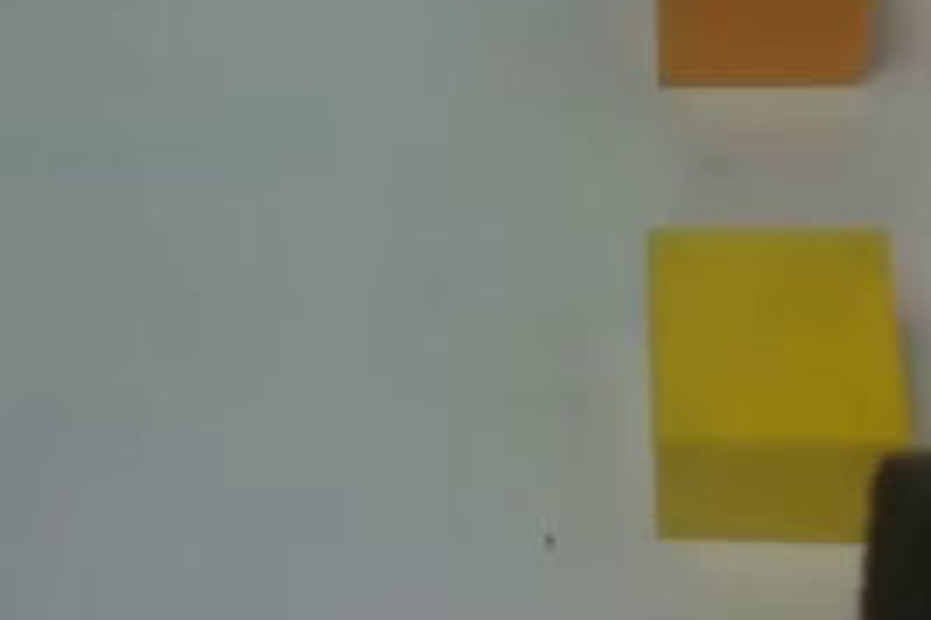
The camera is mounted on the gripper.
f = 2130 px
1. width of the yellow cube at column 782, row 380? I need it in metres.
approx. 0.041 m
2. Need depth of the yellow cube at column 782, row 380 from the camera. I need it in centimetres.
approx. 35.2 cm
